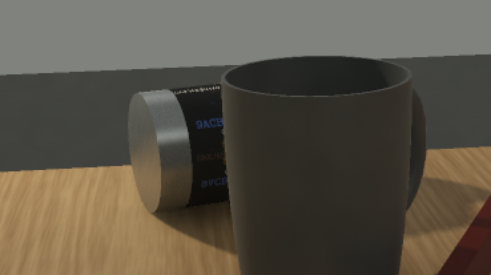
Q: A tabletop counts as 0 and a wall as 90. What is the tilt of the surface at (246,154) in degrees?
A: about 88 deg
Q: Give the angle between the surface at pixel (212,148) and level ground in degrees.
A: about 77 deg
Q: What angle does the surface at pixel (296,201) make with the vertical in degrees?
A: about 3 deg
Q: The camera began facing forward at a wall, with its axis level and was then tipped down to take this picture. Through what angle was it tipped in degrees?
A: about 16 deg
